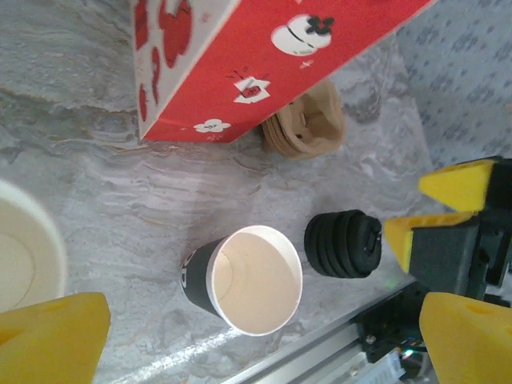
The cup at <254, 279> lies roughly 9.4 in from the fingertips.
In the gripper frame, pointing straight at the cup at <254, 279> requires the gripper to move down.
